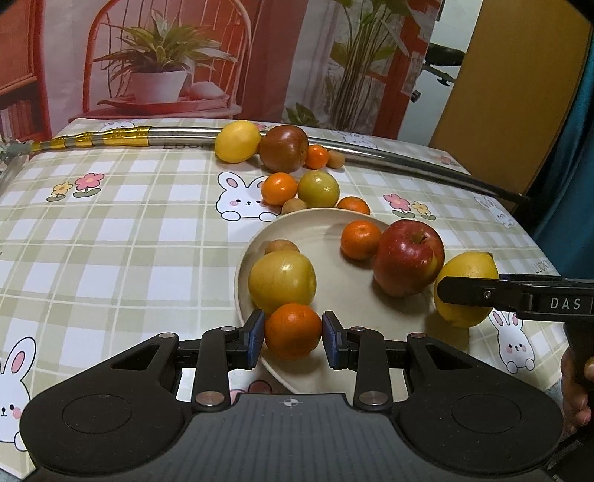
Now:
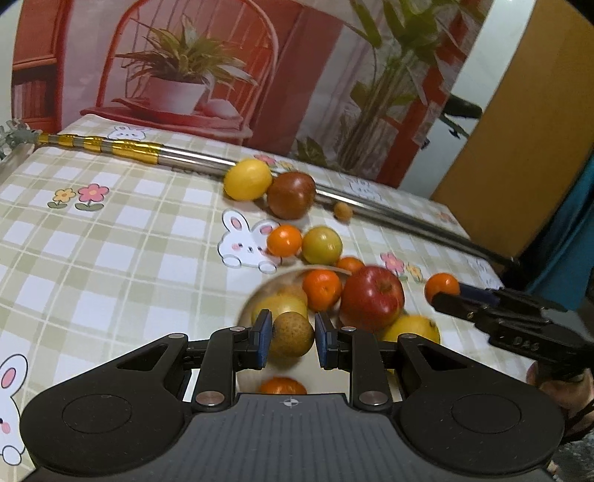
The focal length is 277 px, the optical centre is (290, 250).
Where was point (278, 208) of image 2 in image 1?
[271, 163]
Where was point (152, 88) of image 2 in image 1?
[135, 83]
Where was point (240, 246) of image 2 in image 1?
[238, 201]
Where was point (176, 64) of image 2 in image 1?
[154, 56]
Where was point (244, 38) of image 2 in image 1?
[215, 20]
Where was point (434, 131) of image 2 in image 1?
[421, 81]
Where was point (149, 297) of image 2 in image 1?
[151, 259]
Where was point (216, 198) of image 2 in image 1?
[210, 164]
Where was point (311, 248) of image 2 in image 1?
[307, 191]
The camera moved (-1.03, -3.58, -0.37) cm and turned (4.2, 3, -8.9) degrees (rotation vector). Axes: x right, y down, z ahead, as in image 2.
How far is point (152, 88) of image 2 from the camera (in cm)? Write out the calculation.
In image 1: (135, 83)
Lens distortion: too large to triangulate
Depth ≈ 51.1 cm
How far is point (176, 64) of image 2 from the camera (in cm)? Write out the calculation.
In image 1: (154, 56)
Lens distortion: too large to triangulate
Depth ≈ 48.4 cm
